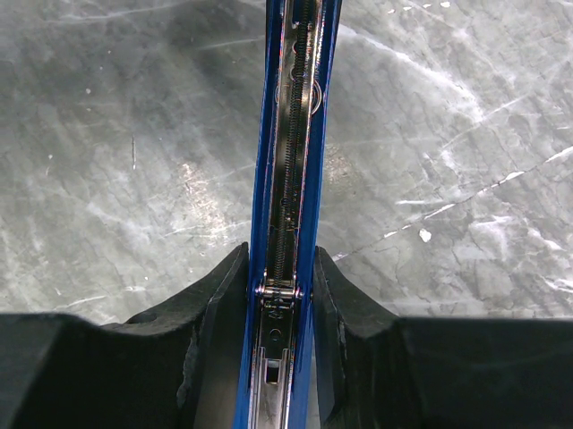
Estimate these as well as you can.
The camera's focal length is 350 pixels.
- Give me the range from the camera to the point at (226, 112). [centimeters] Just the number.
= 19.9
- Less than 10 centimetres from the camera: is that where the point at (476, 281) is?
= no
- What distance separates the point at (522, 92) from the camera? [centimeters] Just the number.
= 18.8
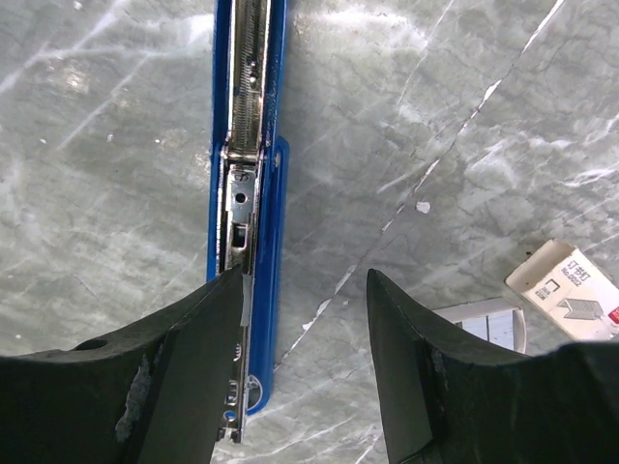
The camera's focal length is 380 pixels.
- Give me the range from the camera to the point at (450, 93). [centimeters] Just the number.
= 16.0
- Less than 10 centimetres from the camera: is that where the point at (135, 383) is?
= yes
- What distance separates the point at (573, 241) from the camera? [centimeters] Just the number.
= 18.5
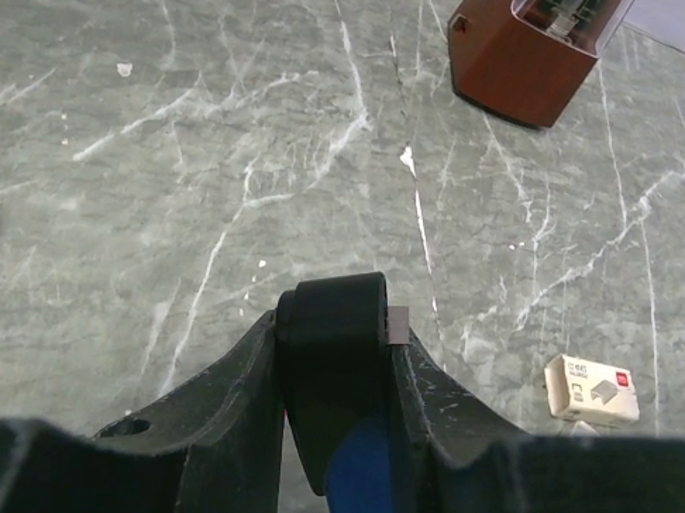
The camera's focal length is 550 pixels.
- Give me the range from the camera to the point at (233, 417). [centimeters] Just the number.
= 8.2
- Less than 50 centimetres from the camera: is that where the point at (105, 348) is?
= yes
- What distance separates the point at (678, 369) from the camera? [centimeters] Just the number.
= 37.1
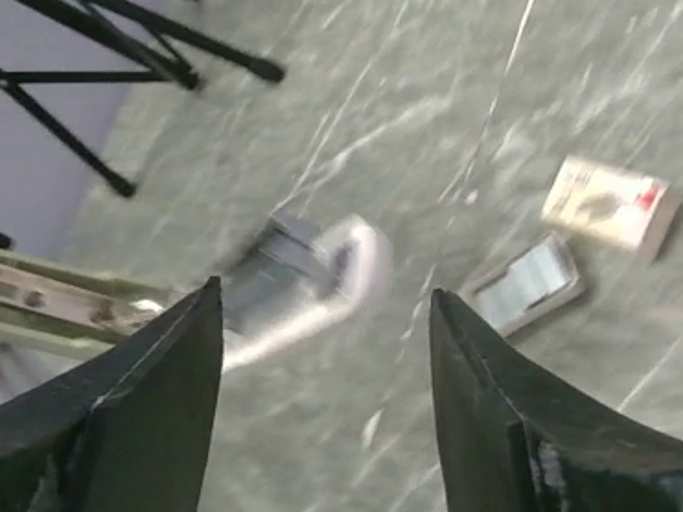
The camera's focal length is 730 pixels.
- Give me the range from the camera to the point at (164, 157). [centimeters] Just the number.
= 67.8
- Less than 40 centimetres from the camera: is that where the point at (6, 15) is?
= no
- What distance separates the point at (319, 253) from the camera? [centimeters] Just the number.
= 20.4
